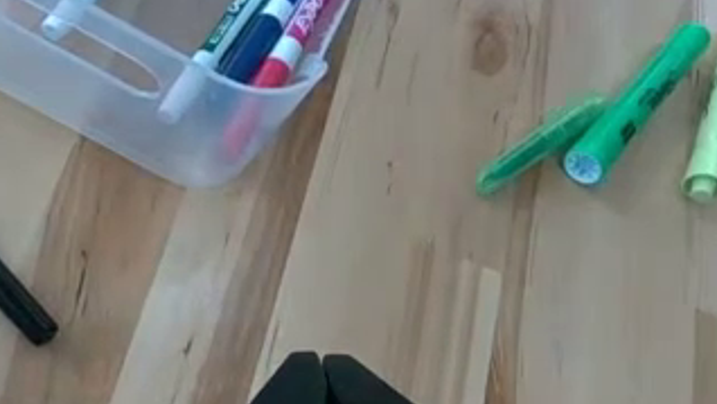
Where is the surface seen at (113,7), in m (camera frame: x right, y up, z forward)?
(-0.098, 0.077, 0.288)

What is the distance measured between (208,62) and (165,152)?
0.047 m

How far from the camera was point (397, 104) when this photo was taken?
1.056 feet

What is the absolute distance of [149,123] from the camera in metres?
0.234

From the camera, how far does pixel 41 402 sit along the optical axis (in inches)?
8.54

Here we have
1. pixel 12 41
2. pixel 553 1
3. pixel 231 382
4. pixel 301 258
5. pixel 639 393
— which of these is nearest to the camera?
pixel 12 41

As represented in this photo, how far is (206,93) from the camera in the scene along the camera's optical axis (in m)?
0.205

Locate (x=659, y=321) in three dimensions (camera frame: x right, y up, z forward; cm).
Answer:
(12.7, -5.2, 32.7)

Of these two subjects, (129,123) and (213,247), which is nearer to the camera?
(129,123)

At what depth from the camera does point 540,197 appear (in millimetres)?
330

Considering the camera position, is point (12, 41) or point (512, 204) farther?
point (512, 204)

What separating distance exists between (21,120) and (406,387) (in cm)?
17.1

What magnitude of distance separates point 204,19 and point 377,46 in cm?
7.7

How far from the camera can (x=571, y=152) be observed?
334 mm

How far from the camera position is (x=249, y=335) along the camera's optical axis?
0.253 metres

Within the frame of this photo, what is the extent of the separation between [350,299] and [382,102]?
91 mm

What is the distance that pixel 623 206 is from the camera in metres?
0.346

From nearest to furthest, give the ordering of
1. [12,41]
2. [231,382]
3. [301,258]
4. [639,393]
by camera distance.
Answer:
1. [12,41]
2. [231,382]
3. [301,258]
4. [639,393]

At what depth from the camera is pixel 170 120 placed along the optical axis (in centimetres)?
22.9

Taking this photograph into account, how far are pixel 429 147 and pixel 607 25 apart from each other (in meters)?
0.136

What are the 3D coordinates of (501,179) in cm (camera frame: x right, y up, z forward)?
(5.8, 0.9, 31.9)

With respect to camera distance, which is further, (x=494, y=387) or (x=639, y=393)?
(x=639, y=393)

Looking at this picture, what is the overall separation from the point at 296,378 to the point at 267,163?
19.7cm
